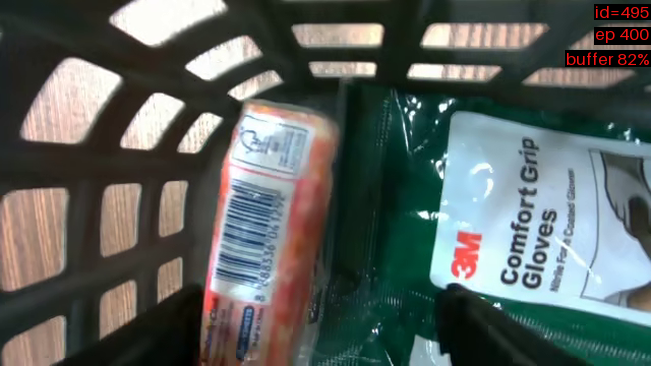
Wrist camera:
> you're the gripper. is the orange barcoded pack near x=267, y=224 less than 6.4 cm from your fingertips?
yep
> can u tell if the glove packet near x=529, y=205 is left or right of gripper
right
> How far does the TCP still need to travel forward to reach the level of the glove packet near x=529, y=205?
4.8 cm
